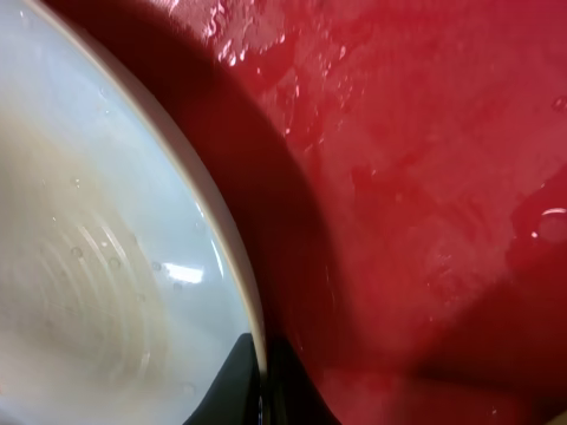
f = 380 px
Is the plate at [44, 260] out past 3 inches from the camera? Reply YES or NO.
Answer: YES.
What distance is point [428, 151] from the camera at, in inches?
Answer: 2.8
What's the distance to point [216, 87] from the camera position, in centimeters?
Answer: 7.6
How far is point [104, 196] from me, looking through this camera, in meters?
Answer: 0.094
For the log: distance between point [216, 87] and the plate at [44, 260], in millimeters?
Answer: 79
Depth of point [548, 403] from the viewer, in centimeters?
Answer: 8.4
